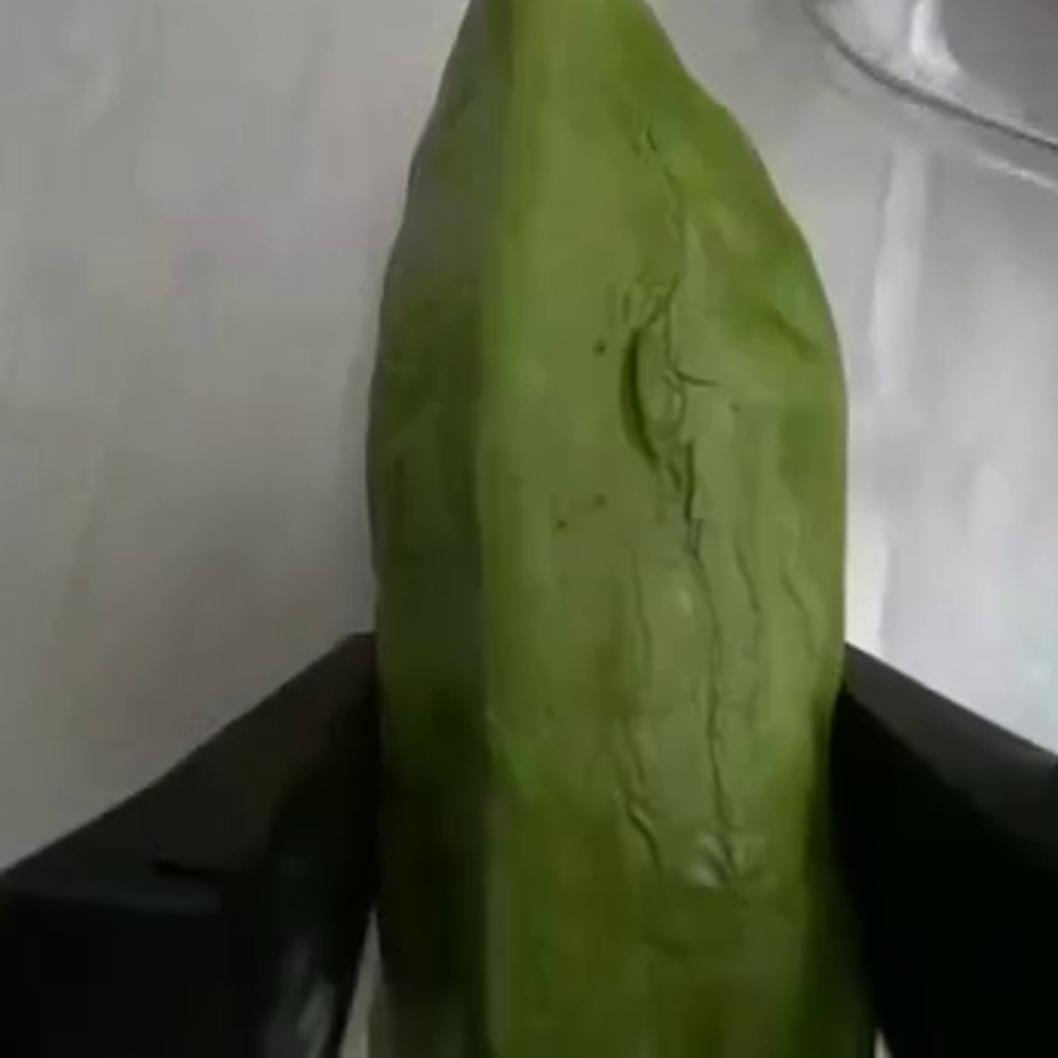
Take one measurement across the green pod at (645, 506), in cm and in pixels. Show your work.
Real size: about 4.1 cm
Edges: (372, 509), (841, 504)
Apparent size = sqrt((841 - 372)^2 + (509 - 504)^2) = 469 px
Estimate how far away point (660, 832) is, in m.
0.08
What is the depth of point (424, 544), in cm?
8.5
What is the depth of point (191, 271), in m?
0.16
